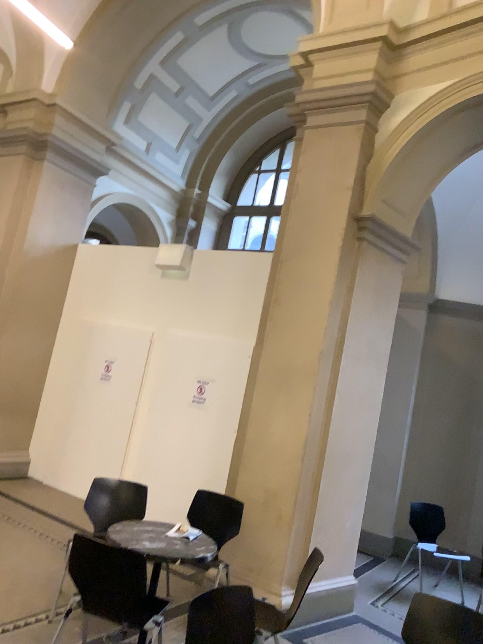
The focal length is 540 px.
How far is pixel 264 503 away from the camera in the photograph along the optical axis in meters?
4.16

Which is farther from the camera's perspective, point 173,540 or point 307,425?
point 307,425

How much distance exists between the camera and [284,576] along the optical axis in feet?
13.1

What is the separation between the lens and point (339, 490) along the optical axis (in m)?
4.38

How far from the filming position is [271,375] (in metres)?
4.38

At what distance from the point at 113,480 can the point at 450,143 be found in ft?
12.4

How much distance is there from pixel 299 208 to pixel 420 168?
1.05 metres

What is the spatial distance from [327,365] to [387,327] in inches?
31.7

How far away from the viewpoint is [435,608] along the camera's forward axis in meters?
2.71

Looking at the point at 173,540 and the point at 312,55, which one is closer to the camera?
the point at 173,540

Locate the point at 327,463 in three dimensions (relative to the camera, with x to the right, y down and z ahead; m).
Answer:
(0.67, 1.12, 4.23)

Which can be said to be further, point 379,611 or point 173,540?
point 379,611

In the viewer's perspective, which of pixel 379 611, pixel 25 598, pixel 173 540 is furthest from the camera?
pixel 379 611

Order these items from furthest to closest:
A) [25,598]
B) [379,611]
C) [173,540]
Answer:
[379,611]
[25,598]
[173,540]

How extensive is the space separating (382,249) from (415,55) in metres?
1.55

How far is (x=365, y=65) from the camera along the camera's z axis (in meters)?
4.45

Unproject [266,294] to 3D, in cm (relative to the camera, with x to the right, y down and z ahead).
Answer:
(21, -22, 463)

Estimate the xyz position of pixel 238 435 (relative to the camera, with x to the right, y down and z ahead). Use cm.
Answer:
(-3, 96, 450)

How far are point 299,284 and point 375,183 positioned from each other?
3.33 feet

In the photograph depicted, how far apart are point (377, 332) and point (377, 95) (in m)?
1.95

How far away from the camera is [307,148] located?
15.2 ft

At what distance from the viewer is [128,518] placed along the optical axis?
3932 mm

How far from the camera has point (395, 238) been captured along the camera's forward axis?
472 centimetres
